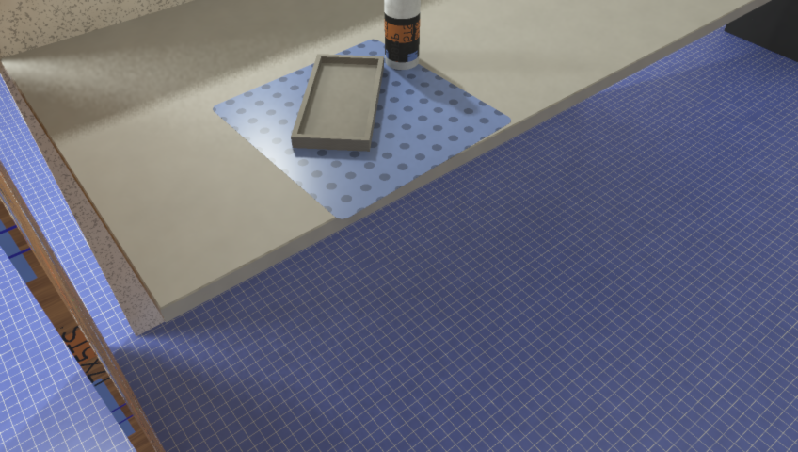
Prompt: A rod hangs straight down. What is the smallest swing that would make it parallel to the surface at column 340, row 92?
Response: 90°

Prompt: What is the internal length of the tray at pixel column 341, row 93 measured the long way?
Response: 9.2 in

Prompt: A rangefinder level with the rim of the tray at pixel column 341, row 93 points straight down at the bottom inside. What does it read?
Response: 0.5 in

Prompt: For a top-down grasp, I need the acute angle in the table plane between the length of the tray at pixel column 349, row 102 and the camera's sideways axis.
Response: 86°

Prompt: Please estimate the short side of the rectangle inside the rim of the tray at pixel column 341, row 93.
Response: 4.2 in

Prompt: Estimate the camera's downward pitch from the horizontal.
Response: 45°

